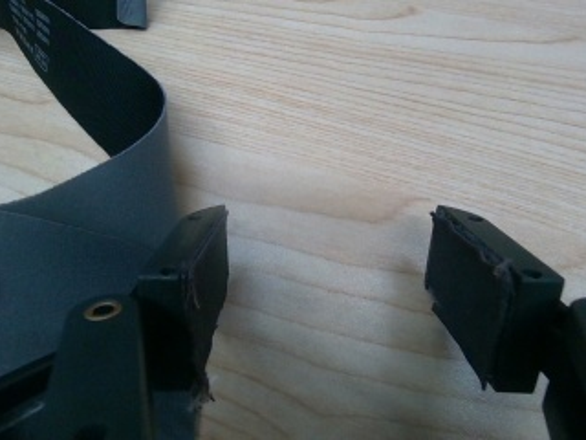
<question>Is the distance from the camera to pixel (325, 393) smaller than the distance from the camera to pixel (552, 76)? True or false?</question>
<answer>True.</answer>
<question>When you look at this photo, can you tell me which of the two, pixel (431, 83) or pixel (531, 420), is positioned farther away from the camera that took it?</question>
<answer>Pixel (431, 83).</answer>
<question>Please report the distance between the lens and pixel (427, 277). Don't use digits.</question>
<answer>One hundred seven millimetres.</answer>
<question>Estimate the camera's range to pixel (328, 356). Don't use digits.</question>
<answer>Ninety-nine millimetres.</answer>
